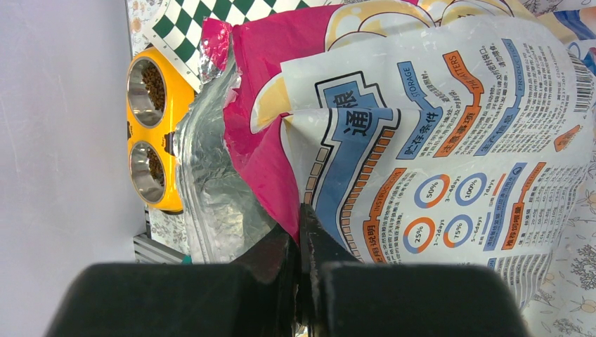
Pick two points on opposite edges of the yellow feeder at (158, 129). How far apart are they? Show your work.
Actual size ≈ 31.9 cm
Edge pixels: (156, 208), (161, 55)
Apparent size = sqrt((161 - 156)^2 + (208 - 55)^2) = 153 px
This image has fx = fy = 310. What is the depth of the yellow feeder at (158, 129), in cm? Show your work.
Distance = focal length * actual size / apparent size = 310 * 31.9 / 153 = 64.6 cm
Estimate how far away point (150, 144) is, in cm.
62.9
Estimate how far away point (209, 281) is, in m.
0.033
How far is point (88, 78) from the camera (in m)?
0.695
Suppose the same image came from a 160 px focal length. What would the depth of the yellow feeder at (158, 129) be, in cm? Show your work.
Distance = focal length * actual size / apparent size = 160 * 31.9 / 153 = 33.4 cm
